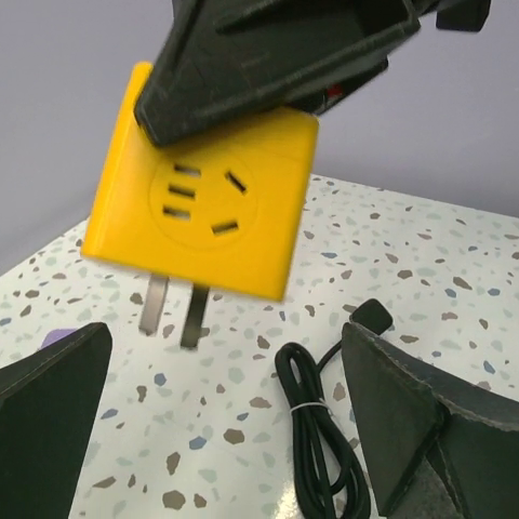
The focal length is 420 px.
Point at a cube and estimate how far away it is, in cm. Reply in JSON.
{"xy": [203, 200], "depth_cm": 11.9}
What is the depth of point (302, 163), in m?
0.126
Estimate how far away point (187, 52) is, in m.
0.111
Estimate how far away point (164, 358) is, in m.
0.446
